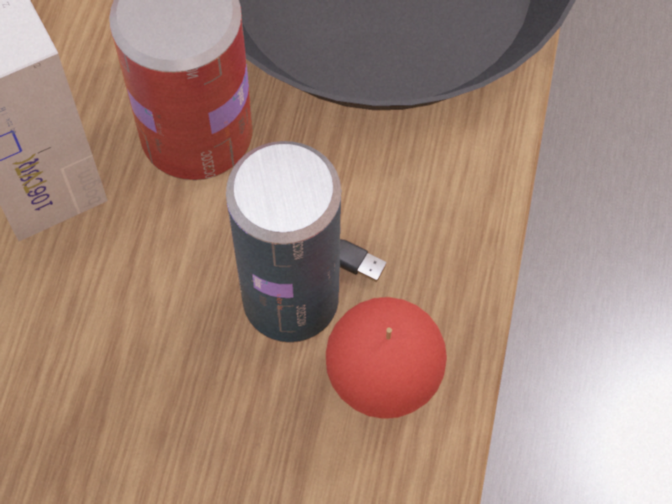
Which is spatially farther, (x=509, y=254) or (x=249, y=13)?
(x=249, y=13)

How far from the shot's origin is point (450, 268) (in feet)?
2.364

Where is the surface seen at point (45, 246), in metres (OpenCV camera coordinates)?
(-0.163, -0.003, 0.725)

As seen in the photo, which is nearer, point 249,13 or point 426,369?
point 426,369

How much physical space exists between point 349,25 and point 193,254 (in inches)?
6.90

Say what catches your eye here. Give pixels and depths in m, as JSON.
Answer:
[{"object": "can", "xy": [186, 82], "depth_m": 0.645}]

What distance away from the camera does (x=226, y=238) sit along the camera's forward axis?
0.727 metres

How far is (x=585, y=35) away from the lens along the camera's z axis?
1.900 m

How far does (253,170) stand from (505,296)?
18.9 cm

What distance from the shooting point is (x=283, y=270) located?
0.609 m

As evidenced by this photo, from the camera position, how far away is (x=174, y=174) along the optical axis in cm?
73.5

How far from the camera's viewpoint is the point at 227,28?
2.102 feet

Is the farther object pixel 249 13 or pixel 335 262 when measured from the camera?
pixel 249 13

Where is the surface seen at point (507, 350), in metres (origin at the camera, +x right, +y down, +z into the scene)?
(0.225, 0.129, 1.692)

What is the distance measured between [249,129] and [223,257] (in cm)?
7.5

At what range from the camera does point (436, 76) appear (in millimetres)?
769

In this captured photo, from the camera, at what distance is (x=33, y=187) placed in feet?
2.249

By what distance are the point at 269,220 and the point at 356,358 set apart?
9.8 cm
